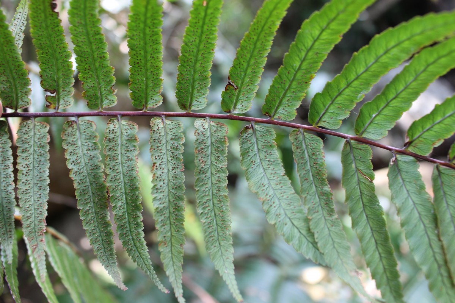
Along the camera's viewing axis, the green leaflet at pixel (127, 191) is 178 millimetres out.
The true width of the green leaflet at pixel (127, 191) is 14 millimetres.
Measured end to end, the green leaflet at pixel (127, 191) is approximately 82 millimetres.
